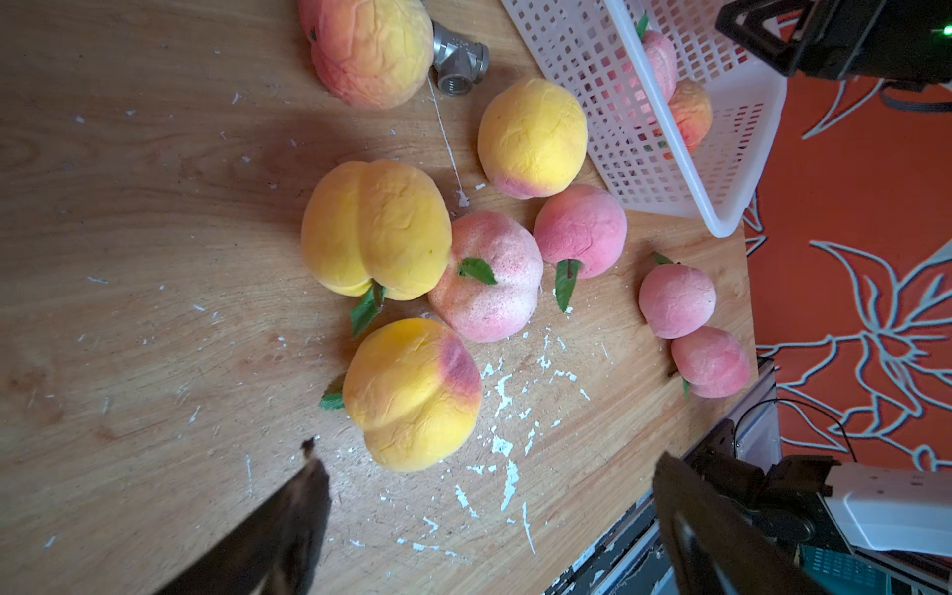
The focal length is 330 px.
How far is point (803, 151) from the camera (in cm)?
55.6
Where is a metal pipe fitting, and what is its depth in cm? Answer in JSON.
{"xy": [461, 56], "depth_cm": 24.0}
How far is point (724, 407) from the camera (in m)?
0.519
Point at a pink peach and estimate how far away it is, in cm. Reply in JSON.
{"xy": [487, 313], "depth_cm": 19.7}
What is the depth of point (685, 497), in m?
0.078
